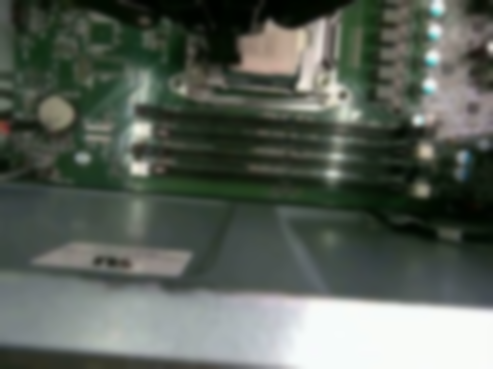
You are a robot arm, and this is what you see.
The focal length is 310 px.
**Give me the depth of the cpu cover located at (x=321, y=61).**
16.7 centimetres.

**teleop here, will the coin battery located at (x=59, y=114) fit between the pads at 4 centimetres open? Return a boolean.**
True

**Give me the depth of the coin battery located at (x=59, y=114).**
Roughly 16.9 centimetres.

